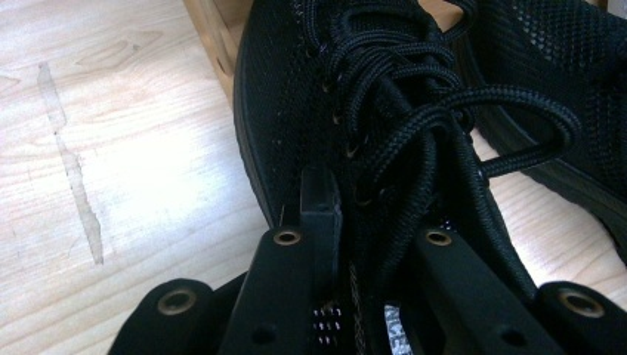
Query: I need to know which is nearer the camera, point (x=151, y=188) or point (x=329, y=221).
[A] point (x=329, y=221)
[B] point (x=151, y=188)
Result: A
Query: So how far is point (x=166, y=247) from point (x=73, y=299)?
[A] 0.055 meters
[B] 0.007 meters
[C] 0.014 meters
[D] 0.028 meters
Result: A
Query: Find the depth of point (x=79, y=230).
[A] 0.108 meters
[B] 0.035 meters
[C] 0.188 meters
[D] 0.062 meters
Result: C
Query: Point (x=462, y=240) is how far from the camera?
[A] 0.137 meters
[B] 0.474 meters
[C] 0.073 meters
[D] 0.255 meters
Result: C
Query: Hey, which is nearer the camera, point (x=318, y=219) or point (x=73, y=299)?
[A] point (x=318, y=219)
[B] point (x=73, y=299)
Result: A
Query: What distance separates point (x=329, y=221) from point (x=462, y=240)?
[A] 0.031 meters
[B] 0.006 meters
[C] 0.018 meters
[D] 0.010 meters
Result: A
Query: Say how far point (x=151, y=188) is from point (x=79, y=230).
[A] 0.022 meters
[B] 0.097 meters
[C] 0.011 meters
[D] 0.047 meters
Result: D
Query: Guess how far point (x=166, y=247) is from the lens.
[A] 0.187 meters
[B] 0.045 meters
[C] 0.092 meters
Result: A
